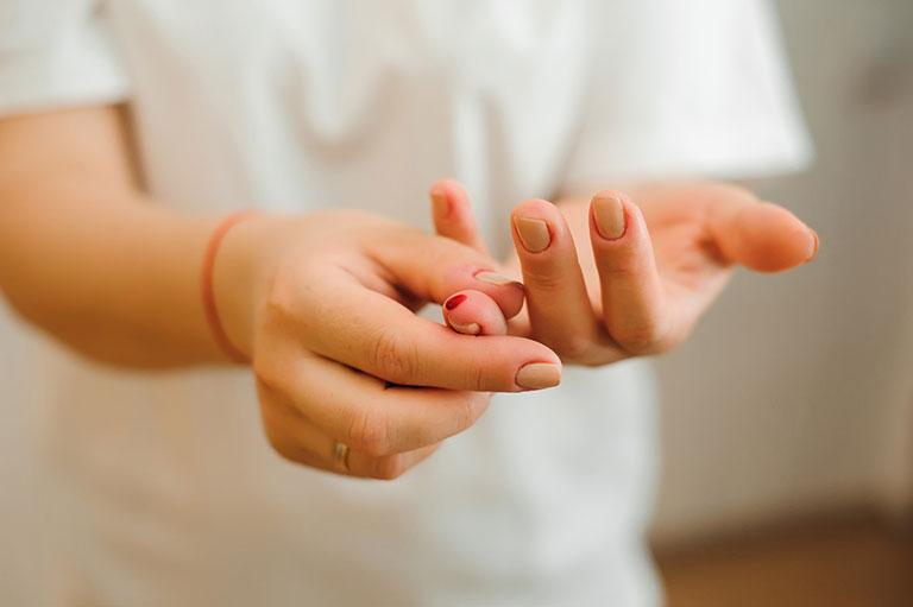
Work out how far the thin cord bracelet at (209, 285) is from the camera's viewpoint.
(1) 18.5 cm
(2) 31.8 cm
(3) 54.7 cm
3
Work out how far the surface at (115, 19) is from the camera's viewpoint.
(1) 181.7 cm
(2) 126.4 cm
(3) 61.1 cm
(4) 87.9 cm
3
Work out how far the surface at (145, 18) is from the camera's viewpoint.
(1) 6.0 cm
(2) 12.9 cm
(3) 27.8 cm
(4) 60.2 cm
4
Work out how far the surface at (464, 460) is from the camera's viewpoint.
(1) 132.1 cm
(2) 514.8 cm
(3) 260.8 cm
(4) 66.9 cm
4
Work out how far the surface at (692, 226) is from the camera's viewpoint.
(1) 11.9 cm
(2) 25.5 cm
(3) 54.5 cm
3
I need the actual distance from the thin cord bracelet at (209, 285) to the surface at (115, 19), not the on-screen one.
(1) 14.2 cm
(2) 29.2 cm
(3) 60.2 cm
1
